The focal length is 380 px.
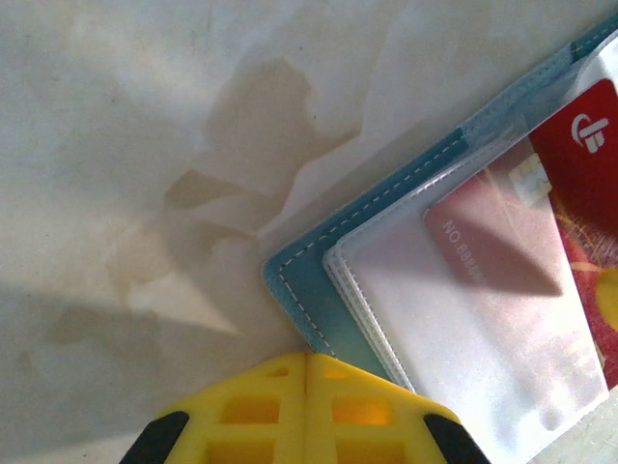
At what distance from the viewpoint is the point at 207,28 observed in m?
0.076

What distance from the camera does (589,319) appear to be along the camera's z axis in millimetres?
105

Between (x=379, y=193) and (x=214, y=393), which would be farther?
(x=379, y=193)

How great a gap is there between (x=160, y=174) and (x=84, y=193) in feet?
0.049

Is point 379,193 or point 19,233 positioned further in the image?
point 379,193

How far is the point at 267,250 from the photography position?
8.7 cm

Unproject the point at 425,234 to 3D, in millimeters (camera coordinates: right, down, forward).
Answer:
(28, 0, 87)

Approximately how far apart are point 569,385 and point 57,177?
0.143 metres

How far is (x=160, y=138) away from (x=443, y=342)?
0.081 meters

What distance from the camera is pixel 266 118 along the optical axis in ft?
0.269

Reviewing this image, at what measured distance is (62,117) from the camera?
71 millimetres

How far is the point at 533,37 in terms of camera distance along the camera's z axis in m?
0.100

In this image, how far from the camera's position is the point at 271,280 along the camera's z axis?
8.8cm

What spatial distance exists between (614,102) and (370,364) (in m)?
0.086

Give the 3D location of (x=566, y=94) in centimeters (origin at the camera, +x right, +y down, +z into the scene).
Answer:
(6.5, -3.5, 9.3)

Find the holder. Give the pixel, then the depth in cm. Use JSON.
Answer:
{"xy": [318, 279], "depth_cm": 8.9}

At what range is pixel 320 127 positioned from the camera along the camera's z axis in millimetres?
86
